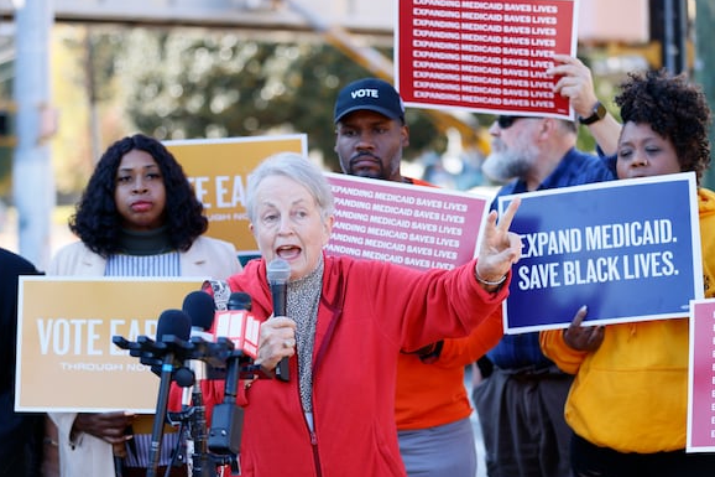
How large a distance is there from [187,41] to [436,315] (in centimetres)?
2972

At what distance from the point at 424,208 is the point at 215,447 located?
2.19 metres

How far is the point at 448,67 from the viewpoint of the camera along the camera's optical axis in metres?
5.86

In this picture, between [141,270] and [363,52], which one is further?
[363,52]

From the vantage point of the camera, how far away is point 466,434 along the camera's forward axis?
5448mm

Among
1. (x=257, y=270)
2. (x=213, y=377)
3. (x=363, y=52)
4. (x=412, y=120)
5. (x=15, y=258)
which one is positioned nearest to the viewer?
(x=213, y=377)

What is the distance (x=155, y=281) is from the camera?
203 inches

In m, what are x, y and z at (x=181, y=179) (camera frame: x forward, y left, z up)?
(5.81, 0.80, 0.27)

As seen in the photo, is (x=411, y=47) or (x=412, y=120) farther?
(x=412, y=120)

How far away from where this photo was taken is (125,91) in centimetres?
3520

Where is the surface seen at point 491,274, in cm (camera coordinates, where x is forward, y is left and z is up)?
(398, -42, -11)

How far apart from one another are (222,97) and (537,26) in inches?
1071

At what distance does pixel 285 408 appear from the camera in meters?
4.11

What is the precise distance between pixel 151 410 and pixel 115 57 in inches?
1444

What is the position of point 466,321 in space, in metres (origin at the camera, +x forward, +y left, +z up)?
(4.12, -0.35, -0.27)

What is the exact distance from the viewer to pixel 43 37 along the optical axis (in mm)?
13520

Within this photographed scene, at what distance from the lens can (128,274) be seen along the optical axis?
18.2 ft

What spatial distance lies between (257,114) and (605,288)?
91.9 feet

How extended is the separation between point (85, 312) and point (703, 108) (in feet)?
8.56

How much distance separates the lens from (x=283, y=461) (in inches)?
162

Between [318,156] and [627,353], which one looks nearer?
[627,353]

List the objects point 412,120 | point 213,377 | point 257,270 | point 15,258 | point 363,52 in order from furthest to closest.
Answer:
point 412,120 → point 363,52 → point 15,258 → point 257,270 → point 213,377

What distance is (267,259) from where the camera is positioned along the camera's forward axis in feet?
13.9
